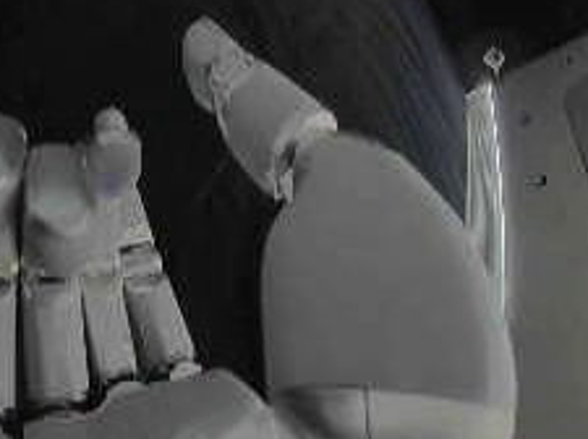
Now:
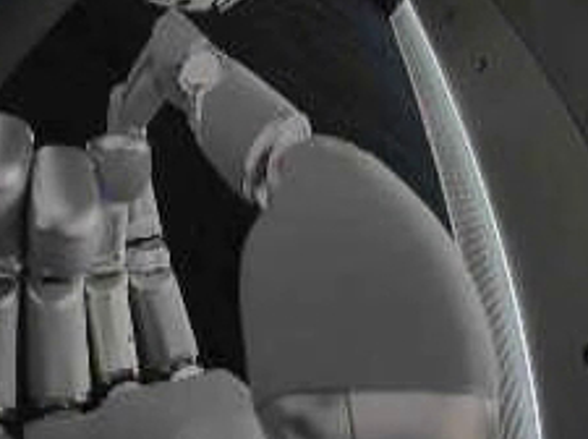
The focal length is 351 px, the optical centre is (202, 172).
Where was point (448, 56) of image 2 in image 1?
[511, 157]
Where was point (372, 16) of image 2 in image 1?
[451, 83]
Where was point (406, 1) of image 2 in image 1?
[488, 86]
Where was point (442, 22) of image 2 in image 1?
[516, 124]
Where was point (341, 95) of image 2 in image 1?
[403, 128]
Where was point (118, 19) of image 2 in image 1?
out of view
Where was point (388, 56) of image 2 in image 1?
[455, 125]
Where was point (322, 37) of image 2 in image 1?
[403, 67]
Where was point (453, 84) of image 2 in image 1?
[507, 186]
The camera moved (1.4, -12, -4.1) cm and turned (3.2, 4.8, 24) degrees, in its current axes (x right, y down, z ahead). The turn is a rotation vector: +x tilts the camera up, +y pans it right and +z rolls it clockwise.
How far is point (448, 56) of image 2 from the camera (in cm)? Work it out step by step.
In image 1: (511, 157)
Lens distortion: too large to triangulate
Depth ≈ 192.0 cm
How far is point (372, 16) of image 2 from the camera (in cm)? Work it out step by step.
In image 1: (451, 83)
Lens distortion: too large to triangulate
Depth ≈ 238.4 cm
